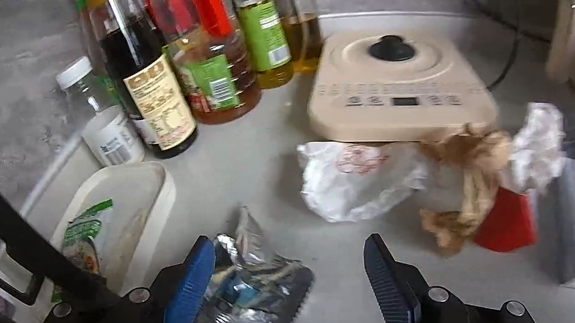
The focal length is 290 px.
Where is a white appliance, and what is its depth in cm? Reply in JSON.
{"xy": [407, 85], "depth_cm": 24.0}
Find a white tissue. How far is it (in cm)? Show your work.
Location: (351, 183)
Opposite edges: (303, 182), (424, 182)
Size in the image = 424 - 303 = 121 px
Real size ~ 7.7 cm
Distance = focal length * real size / size in the image = 290 * 7.7 / 121 = 18.5 cm
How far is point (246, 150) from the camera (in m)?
0.264
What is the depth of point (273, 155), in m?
0.251
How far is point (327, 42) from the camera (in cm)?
34.3
